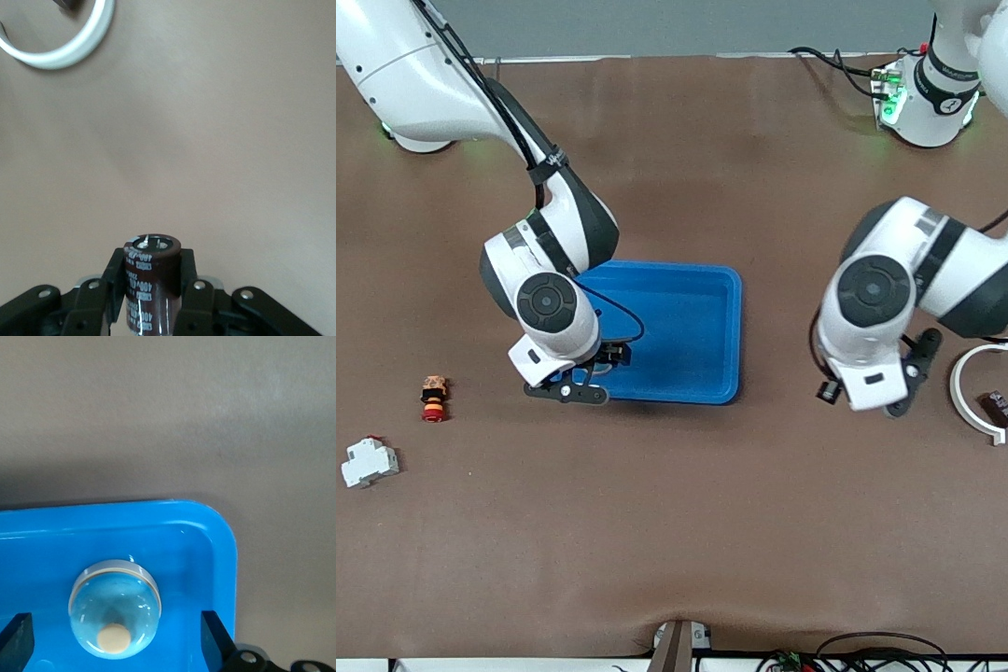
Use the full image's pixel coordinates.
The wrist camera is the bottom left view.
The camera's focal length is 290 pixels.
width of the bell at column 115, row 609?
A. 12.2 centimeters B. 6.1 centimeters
B. 6.1 centimeters

